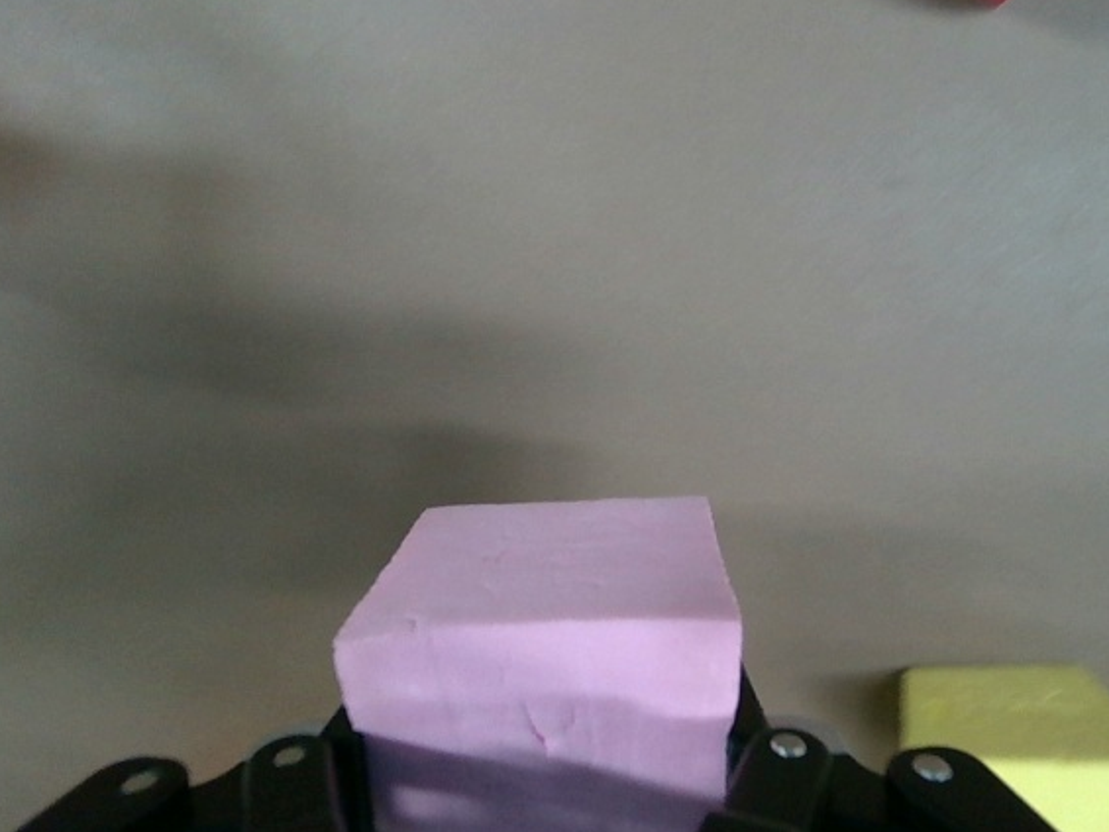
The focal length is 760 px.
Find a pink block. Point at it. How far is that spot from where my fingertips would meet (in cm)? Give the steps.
Where the fingertips would meet: pixel (561, 666), depth ≈ 16.4 cm
Pink block: pixel (538, 662), depth ≈ 11.4 cm
Forward = object depth − fingertip depth = 11.4 − 16.4 = -5.0 cm
Right of the fingertips ≈ 0.0 cm
Down from the fingertips ≈ -1.9 cm
Straight-line distance = √(forward² + right² + down²) = √((-5.0)² + 0.0² + (-1.9)²) = 5.3 cm
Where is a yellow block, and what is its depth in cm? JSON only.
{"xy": [1058, 738], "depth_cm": 23.7}
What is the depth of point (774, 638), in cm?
29.5
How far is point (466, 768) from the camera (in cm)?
11.7
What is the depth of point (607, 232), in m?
0.28
